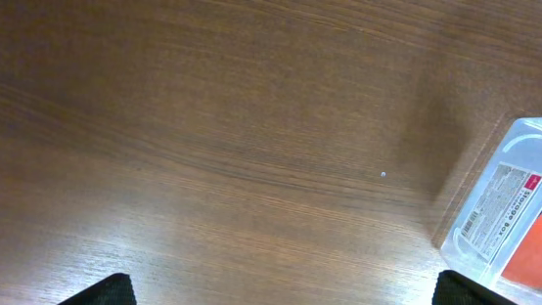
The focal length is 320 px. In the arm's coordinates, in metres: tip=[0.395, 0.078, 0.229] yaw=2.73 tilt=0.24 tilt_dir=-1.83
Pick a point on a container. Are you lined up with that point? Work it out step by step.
Container: at (541, 167)
Spot straight below the gripper: (295, 159)
Error right in the image ≈ 0.191 m
Error up in the image ≈ 0.009 m (measured in the arm's xy plane; from this camera angle, the point appears below the landing spot)
Image right, in the arm's axes = (cos(yaw), sin(yaw)) = (cos(2.73), sin(2.73)) = (-0.916, 0.400)
Image up, in the arm's axes = (-sin(yaw), cos(yaw)) = (-0.400, -0.916)
Move = error right × image right + error up × image up = 0.191 × (-0.916, 0.400) + 0.009 × (-0.400, -0.916) = (-0.179, 0.068) m
Target = tip + move = (0.395, 0.078) + (-0.179, 0.068) = (0.216, 0.146) m
Distance to move = √((-0.179)² + 0.068²) = 0.191 m
Lined up (within 0.02 m)? 0.191 ≥ 0.02, so no
